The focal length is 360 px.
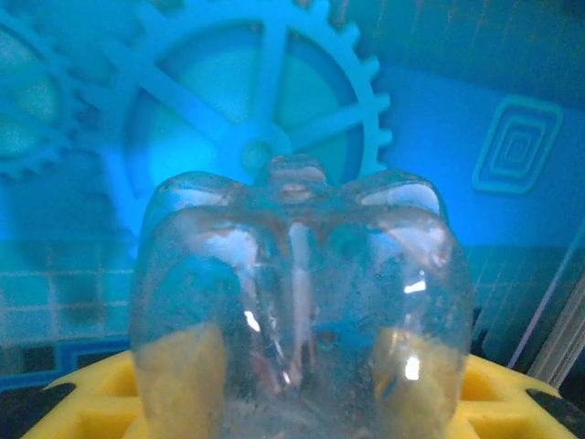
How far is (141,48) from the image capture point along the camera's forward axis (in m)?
0.266

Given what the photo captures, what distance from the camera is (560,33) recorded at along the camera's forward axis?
38.8 cm

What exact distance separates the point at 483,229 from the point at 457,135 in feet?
0.487

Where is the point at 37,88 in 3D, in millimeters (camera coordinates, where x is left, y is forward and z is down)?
(184, 253, -94)

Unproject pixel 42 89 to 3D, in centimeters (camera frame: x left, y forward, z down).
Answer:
(18.1, 25.4, -9.4)

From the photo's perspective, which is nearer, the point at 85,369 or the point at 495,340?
the point at 85,369

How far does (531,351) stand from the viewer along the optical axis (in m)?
0.644

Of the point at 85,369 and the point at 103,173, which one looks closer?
the point at 85,369

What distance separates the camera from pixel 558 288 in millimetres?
588

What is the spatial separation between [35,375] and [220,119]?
0.985 feet

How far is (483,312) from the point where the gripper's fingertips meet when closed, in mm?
555

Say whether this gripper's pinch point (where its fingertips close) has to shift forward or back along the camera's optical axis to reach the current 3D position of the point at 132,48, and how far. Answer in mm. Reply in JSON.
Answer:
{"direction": "forward", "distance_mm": 171}

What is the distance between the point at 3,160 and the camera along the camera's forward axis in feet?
0.861

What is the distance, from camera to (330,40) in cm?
31.1

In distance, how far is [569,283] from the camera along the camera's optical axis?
1.941 feet

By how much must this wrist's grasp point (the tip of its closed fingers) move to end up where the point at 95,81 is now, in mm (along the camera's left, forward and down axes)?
(149, 171, -137)

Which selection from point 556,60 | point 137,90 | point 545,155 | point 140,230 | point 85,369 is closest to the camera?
point 85,369

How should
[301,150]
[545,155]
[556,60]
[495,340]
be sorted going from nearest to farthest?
[301,150]
[556,60]
[545,155]
[495,340]

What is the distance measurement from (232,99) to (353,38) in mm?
122

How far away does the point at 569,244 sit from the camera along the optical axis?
549 mm

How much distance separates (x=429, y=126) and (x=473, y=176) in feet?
0.324

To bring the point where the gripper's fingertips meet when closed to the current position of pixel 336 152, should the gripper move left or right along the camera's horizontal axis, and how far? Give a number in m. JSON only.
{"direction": "right", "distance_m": 0.043}

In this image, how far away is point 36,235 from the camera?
290 millimetres

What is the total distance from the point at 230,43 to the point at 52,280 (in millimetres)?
254

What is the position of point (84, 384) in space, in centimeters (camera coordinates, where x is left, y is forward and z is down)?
(3.7, 6.3, 3.0)

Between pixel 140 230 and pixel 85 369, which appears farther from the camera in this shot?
pixel 140 230

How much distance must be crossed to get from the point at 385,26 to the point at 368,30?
0.017 m
